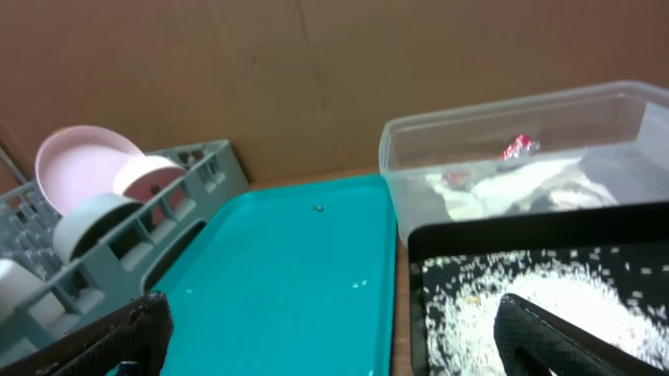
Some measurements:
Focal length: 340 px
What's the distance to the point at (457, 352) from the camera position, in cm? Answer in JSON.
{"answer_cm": 27.3}

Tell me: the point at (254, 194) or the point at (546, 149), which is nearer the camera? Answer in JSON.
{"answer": "point at (546, 149)"}

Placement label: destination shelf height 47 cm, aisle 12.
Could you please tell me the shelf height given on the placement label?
47 cm

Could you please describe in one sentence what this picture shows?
A gripper's dark fingers reach in from the bottom of the view towards a surface holding a grey rack of dishes, a flat teal tray, a clear plastic bin and a black tray with white material in it, with a brown panel behind.

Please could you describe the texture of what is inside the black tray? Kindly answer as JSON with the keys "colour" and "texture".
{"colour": "white", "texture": "grainy, with loose scattered bits"}

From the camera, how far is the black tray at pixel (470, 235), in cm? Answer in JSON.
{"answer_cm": 35.9}

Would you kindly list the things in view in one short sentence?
There is a grey dish rack with pink and white dishes, a teal tray, a clear bin, a black tray holding white bits and two dark gripper fingers.

